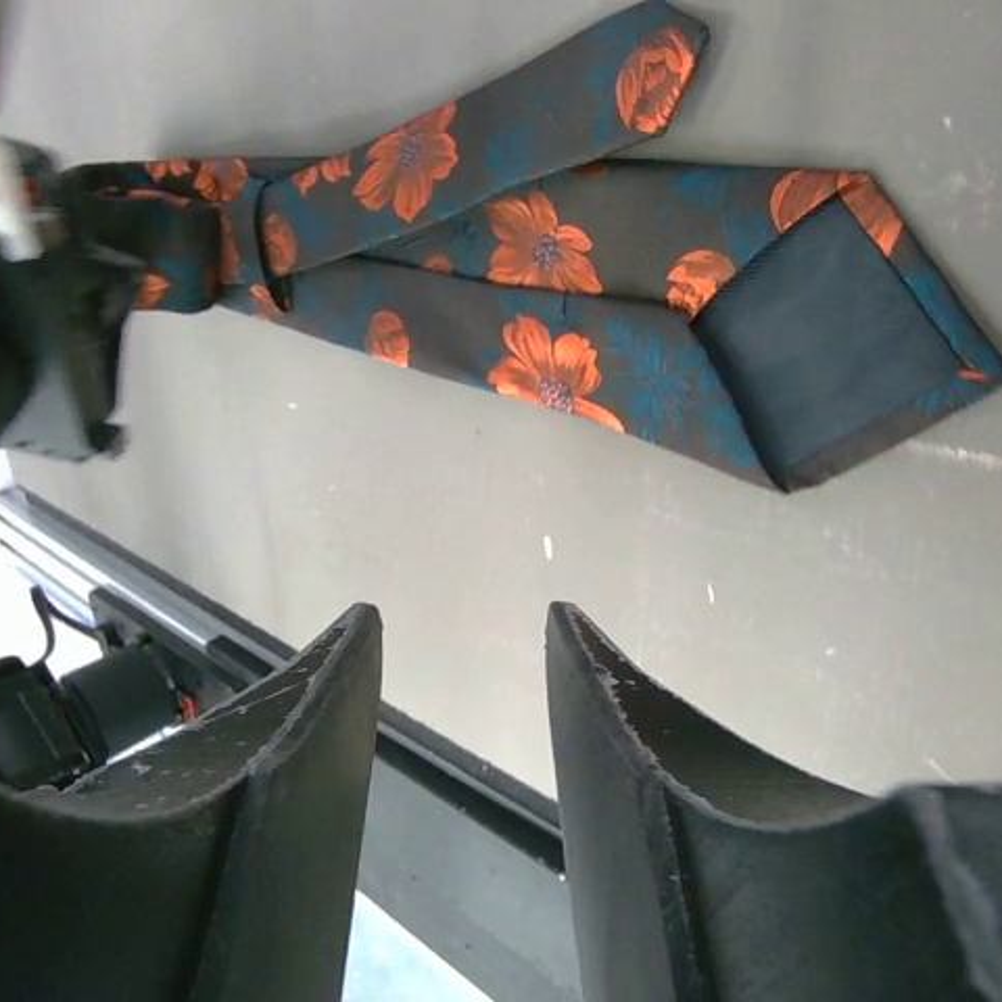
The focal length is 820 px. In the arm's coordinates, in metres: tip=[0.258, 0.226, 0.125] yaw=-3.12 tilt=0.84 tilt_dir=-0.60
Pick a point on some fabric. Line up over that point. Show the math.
Fabric: pixel (754, 322)
Spot straight below the gripper: (720, 468)
Gap right in the picture ~ 0.002 m
Gap up in the picture ~ 0.039 m
Picture right, in the arm's axes = (cos(yaw), sin(yaw)) = (cos(-3.12), sin(-3.12)) = (-1.000, -0.022)
Picture up, in the arm's axes = (-sin(yaw), cos(yaw)) = (0.022, -1.000)
Move = gap right * picture right + gap up * picture up = 0.002 * (-1.000, -0.022) + 0.039 * (0.022, -1.000) = (-0.001, -0.039) m
Goal = tip + move = (0.258, 0.226) + (-0.001, -0.039) = (0.257, 0.187) m
Distance to move = sqrt((-0.001)**2 + (-0.039)**2) = 0.039 m
Lined up before the move (within 0.02 m)? 0.039 >= 0.02, so no
